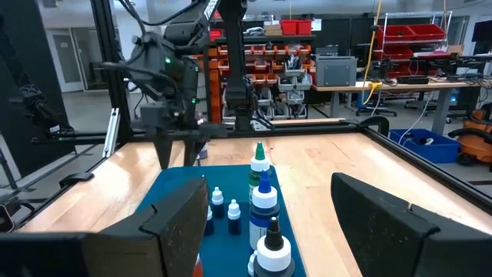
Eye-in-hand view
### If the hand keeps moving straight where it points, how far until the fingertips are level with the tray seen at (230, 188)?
27.6 centimetres

